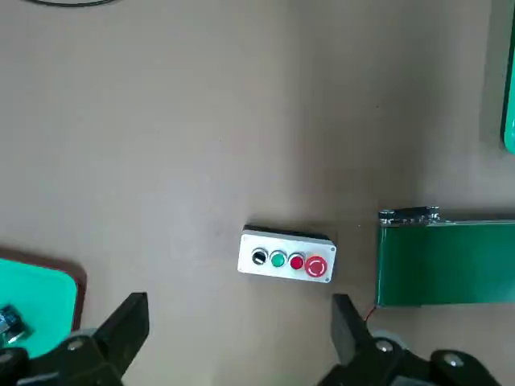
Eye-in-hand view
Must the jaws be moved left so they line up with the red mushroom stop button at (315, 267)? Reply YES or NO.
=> NO
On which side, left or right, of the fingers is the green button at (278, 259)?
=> I'm going with right.
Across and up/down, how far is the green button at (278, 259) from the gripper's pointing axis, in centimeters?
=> The gripper should go 3.5 cm right and 10.7 cm down.
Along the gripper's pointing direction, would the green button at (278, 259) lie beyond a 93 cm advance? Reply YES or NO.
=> NO
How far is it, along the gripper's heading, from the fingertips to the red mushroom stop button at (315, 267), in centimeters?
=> About 37.3 cm along the axis.
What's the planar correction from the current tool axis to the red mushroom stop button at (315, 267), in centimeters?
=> Move 10.0 cm right and 11.8 cm down.
